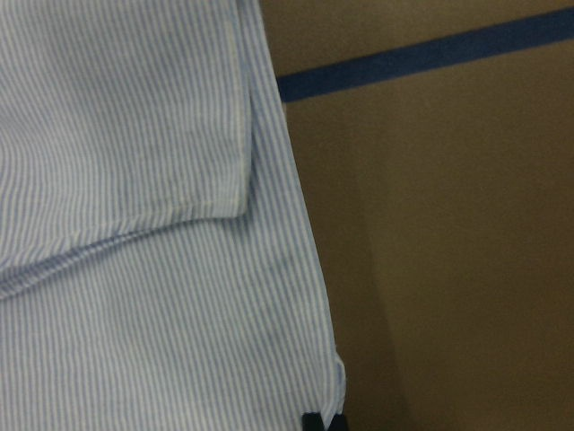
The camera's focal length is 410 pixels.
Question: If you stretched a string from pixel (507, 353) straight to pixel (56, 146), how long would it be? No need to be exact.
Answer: Roughly 7 inches in a straight line.

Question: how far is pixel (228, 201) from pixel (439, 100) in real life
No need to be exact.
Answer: Just about 3 inches.

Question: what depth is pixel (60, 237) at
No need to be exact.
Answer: Depth: 6 inches.

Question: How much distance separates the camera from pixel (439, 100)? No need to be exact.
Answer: Depth: 6 inches.

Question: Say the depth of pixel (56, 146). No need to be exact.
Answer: That's 6 inches.

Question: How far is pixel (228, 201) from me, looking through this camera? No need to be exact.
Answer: Its depth is about 6 inches.

